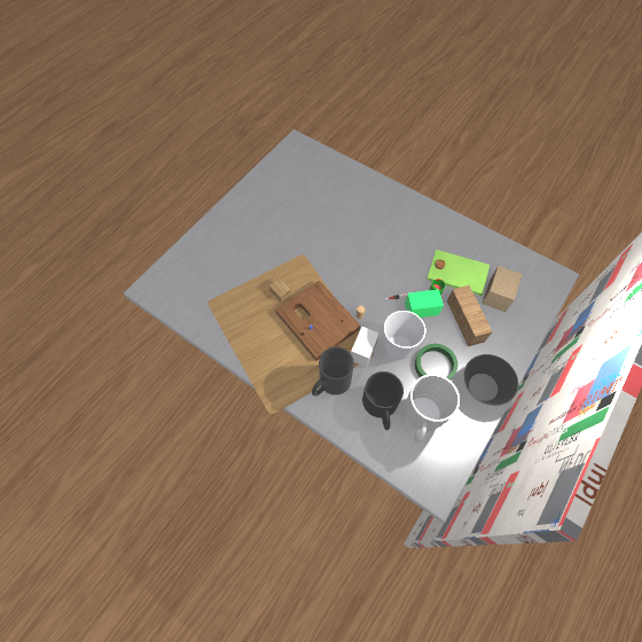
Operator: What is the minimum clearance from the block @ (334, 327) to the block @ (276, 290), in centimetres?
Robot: approximately 2 centimetres
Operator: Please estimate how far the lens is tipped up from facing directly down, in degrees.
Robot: approximately 27 degrees
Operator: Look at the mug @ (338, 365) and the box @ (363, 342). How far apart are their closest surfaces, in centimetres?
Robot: approximately 2 centimetres
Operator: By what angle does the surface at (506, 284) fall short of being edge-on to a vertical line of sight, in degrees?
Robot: approximately 90 degrees
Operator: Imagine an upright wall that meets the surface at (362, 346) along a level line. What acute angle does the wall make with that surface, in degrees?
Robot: approximately 90 degrees
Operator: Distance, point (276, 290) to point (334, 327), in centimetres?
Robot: approximately 17 centimetres
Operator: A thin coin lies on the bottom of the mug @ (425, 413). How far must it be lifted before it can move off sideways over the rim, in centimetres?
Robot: approximately 12 centimetres
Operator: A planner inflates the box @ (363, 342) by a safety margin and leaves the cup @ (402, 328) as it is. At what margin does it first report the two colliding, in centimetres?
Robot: approximately 1 centimetre
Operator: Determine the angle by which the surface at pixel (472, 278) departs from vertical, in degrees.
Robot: approximately 90 degrees
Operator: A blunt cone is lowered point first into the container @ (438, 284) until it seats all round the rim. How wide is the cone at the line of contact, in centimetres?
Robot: approximately 3 centimetres
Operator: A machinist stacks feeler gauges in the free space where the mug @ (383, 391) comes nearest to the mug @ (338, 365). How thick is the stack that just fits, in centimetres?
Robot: approximately 3 centimetres
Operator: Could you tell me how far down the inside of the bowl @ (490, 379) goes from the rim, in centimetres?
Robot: approximately 5 centimetres
